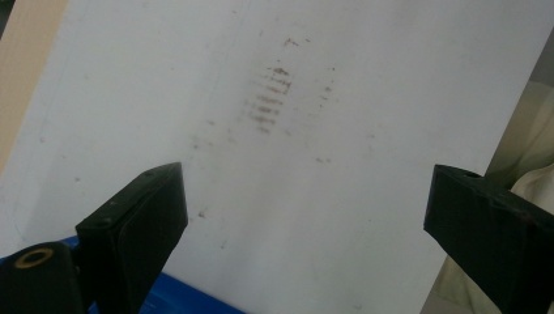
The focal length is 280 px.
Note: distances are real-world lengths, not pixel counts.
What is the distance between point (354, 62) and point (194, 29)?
7.06 inches

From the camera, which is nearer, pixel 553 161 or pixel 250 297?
pixel 250 297

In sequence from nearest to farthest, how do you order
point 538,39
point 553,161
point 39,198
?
point 538,39
point 39,198
point 553,161

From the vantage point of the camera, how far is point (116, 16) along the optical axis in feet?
1.050

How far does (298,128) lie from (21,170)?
13.03 inches

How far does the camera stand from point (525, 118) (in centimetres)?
39.1

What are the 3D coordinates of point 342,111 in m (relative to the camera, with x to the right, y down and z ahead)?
(0.071, -0.048, 0.301)

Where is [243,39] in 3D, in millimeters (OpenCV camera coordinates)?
(-35, -127, 308)

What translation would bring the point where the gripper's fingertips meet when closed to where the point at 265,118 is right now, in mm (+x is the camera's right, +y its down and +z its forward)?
(-22, -48, 194)

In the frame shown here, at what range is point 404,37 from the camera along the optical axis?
11.62 inches

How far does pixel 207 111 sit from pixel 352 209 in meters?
0.190

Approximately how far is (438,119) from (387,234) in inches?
5.22

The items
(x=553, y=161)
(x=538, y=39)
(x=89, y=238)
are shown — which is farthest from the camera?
(x=553, y=161)

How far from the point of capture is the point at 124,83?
0.320 metres

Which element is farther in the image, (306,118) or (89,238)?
(306,118)

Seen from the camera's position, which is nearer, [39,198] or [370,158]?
[370,158]

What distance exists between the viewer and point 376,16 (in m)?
0.297

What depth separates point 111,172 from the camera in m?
0.323

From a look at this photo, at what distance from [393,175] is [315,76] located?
0.135 m

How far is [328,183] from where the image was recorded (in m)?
0.304

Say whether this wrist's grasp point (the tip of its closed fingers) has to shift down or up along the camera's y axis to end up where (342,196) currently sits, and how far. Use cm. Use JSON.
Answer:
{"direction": "down", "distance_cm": 3.6}

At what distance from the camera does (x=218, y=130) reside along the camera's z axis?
1.021 ft

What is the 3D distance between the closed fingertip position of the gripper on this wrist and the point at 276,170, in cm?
19.5

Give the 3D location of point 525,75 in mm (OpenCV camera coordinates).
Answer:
(256, -83, 287)

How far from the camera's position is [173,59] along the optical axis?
0.315 m

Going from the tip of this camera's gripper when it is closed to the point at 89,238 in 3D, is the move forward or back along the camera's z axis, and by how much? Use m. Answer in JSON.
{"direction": "back", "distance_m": 0.054}

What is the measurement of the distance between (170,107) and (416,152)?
271mm
